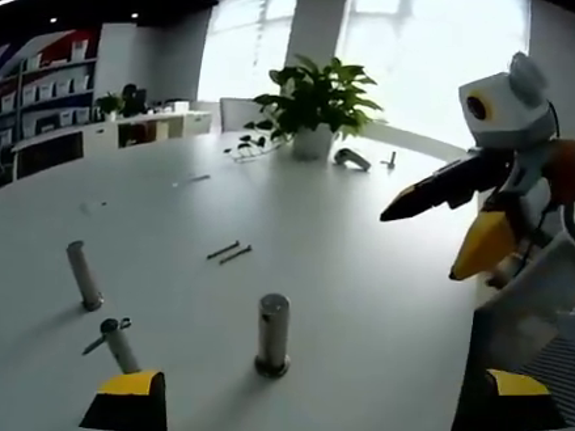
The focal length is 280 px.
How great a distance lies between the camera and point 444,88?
1.944 meters

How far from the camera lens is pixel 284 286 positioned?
0.285m

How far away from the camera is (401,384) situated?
0.175 meters

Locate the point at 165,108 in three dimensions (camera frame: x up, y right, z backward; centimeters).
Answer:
(151.4, -168.8, -336.2)

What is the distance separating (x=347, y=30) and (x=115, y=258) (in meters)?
2.925

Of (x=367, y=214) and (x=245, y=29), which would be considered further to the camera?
(x=245, y=29)

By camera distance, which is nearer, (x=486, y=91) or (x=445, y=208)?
(x=486, y=91)

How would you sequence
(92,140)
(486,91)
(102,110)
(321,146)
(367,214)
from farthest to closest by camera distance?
(102,110) > (92,140) > (321,146) > (367,214) > (486,91)

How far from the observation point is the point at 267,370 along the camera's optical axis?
18.2 cm

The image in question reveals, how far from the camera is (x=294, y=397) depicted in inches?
6.48

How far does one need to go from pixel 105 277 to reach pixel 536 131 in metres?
0.433

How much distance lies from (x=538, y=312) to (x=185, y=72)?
5052 mm

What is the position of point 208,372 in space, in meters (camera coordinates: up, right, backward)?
(-0.114, -0.062, -0.177)

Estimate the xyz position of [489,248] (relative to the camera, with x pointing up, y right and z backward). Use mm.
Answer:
(-15, 110, -122)

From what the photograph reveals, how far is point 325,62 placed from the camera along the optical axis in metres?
2.501

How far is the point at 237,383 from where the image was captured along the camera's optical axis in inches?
6.75

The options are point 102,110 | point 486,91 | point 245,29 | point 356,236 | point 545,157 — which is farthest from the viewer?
point 245,29

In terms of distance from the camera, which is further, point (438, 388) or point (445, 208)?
point (445, 208)

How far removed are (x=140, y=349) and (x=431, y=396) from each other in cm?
24.1

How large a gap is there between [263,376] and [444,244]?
1.288 feet

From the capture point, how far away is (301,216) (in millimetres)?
459

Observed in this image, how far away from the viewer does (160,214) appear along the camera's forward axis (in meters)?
0.418

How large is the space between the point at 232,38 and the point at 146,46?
2226 millimetres
